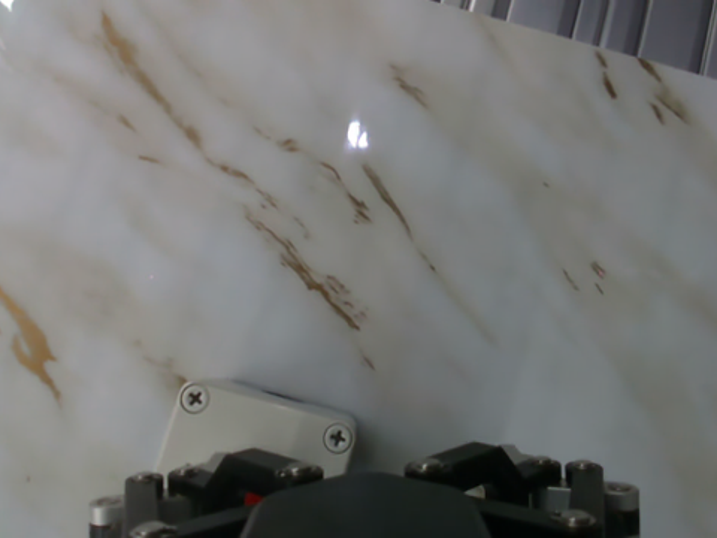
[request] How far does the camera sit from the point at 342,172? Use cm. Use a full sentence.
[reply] The distance from the camera to the point at 342,172 comes out to 37.3 centimetres.
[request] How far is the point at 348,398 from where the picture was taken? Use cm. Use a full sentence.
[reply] The camera sees the point at 348,398 at a depth of 35.4 centimetres.
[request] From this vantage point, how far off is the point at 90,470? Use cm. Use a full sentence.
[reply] The camera sees the point at 90,470 at a depth of 34.7 centimetres.
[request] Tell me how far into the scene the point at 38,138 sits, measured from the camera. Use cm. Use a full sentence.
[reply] Measured from the camera, the point at 38,138 is 37.2 centimetres away.
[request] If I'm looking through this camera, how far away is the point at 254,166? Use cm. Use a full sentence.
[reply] The camera sees the point at 254,166 at a depth of 37.2 centimetres.
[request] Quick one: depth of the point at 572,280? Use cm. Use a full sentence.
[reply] From the lens, the point at 572,280 is about 36.5 centimetres away.
